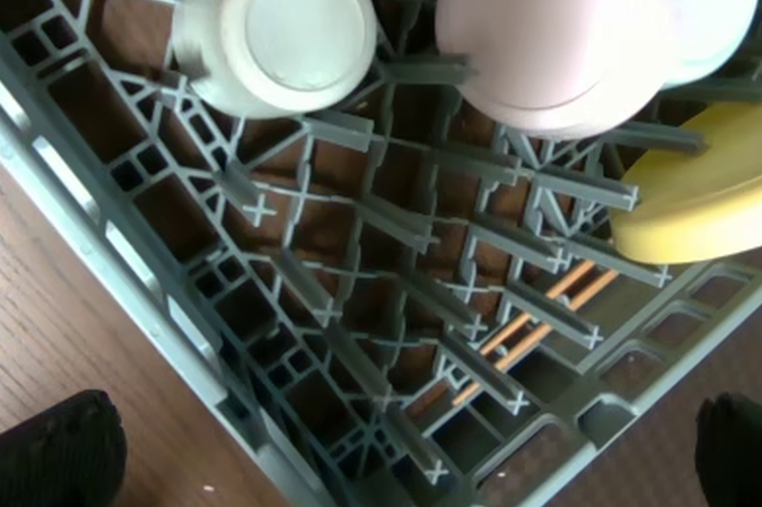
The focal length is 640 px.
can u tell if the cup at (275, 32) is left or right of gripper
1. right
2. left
2
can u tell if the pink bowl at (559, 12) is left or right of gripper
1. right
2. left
1
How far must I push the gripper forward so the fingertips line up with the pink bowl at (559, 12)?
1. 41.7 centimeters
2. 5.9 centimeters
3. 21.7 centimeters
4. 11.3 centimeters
3
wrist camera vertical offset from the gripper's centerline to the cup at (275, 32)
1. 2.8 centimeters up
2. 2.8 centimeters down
1
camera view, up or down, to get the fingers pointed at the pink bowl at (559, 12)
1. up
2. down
1
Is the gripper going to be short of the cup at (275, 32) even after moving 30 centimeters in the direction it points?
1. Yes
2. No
2
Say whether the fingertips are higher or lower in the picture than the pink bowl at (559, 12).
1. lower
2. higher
1
